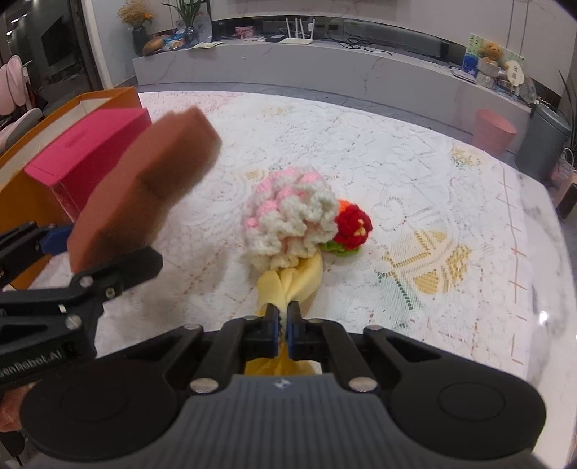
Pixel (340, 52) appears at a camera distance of 120 cm.
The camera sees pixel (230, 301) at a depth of 21 cm.
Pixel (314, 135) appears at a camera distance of 36 cm.
